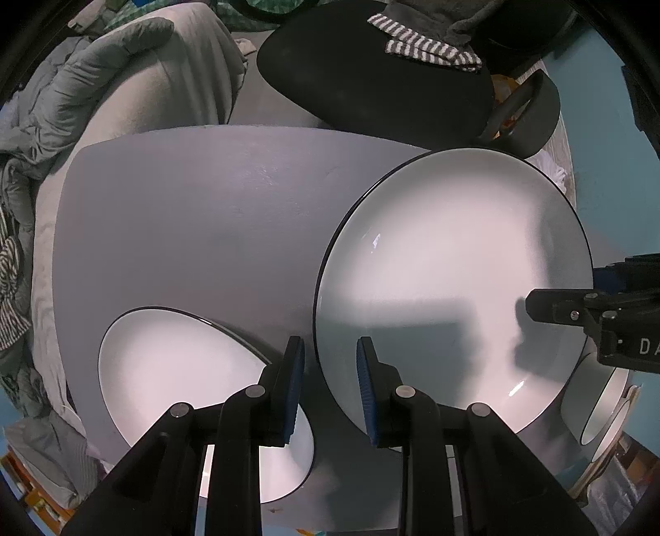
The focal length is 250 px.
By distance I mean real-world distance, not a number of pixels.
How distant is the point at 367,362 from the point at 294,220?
0.09m

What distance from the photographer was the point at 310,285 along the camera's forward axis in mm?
152

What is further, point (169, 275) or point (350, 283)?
point (169, 275)

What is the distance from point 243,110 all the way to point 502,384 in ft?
3.43

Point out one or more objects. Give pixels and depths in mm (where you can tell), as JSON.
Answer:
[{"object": "black office chair", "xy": [371, 74], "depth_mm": 342}, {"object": "smaller white plate", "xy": [186, 371], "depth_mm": 144}, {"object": "grey table", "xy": [206, 206], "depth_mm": 145}, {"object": "white bowl", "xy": [606, 412]}]

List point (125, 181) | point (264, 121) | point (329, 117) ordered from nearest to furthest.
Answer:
point (125, 181) < point (329, 117) < point (264, 121)

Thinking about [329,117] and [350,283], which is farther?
[329,117]

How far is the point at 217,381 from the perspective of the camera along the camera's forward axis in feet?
0.47

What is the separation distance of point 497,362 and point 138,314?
243mm

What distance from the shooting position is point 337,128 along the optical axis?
1.275ft

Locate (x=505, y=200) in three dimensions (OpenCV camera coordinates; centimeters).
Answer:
(10.0, -4.3, 11.3)

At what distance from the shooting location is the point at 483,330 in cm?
13.7

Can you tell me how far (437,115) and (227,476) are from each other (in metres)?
0.50

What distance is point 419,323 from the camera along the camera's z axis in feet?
0.44

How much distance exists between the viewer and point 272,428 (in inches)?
2.56

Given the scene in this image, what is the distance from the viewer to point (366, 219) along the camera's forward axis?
116mm

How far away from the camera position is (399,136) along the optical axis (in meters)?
0.36

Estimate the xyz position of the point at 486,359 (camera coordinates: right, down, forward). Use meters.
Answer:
(0.103, 0.054, 0.137)
